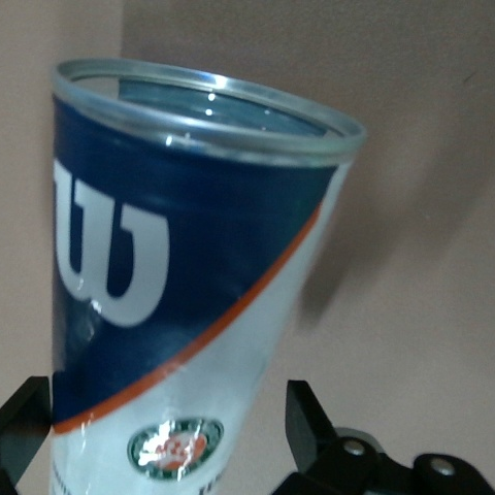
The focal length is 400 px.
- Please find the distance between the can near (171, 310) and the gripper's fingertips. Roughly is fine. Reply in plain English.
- Roughly 83 mm.
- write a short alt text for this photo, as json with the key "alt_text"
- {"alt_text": "a tube-shaped can with a metal rim near black gripper fingers, against a plain beige surface"}
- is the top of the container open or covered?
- open, no lid on
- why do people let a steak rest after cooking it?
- resting helps the meat hold on to its juices, so less runs out when you slice it.
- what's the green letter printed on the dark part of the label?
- the big letter there is actually white, not green, and it's a w.
